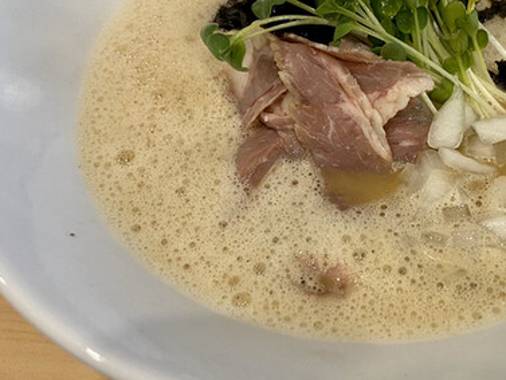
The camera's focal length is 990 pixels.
depth at the sliced pork at 329,108 (inches):
10.6
the creamy white broth at 391,238 range from camera (inches):
10.1
